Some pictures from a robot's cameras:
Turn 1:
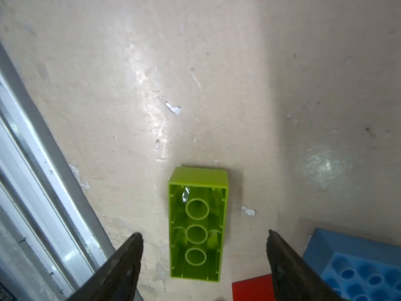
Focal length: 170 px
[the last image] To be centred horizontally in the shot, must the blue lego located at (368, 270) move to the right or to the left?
Left.
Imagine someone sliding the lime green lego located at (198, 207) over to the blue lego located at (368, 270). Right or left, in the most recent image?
Right.
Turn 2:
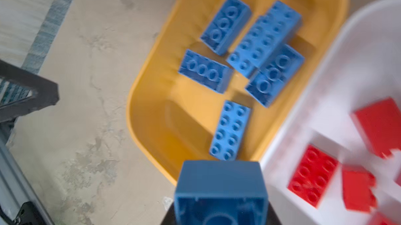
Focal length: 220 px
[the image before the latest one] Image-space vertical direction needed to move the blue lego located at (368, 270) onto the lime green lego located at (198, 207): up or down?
Up.
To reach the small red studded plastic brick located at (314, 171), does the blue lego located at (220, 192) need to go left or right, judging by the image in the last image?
Right.
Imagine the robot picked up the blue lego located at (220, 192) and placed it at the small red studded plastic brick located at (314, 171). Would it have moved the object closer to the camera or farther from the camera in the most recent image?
Farther.
